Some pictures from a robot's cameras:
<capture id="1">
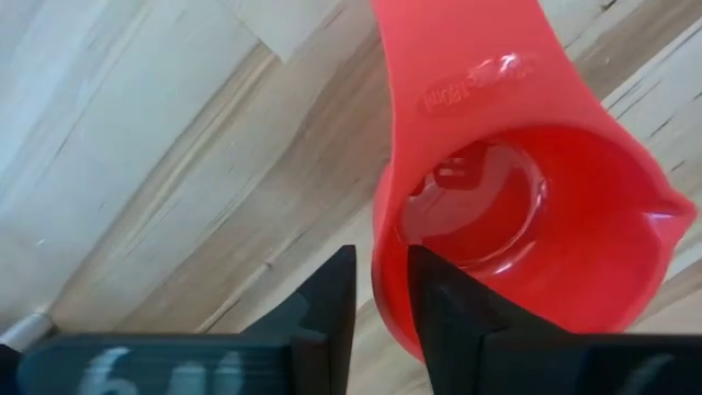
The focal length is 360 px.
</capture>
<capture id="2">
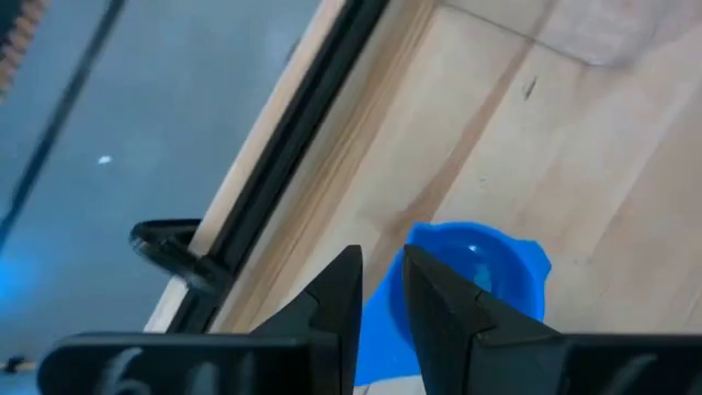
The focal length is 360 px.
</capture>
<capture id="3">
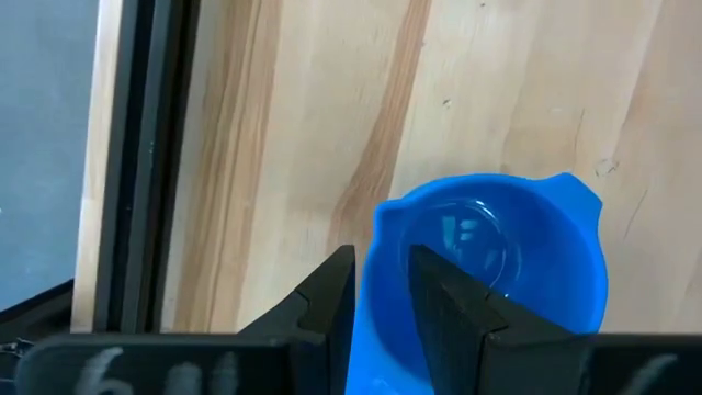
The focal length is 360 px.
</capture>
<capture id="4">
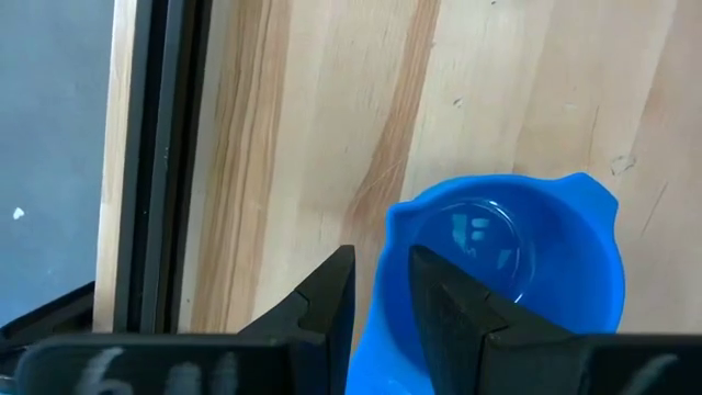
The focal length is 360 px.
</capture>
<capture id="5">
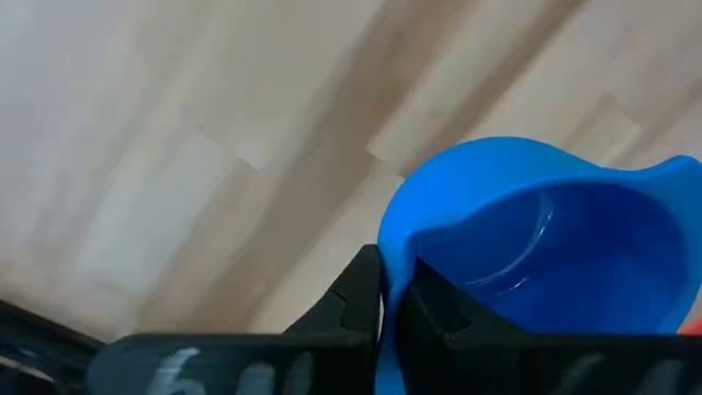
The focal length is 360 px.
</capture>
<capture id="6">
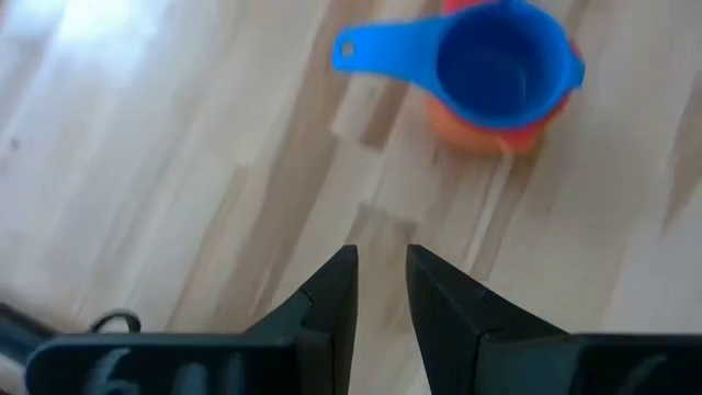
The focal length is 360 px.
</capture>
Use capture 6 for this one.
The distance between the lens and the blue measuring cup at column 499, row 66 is 23.8 centimeters.
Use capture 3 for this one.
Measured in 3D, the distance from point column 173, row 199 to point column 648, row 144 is 20.6 centimeters.
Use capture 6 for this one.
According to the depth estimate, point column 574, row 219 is 24.0 centimeters from the camera.
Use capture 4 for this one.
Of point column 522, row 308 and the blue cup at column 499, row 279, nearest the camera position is point column 522, row 308.
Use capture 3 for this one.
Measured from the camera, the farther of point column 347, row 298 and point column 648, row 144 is point column 648, row 144.
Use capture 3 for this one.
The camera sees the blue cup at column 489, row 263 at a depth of 14.8 centimeters.
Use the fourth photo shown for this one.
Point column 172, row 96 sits 14.2 centimeters from the camera.
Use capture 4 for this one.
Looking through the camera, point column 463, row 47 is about 14.4 centimeters away.
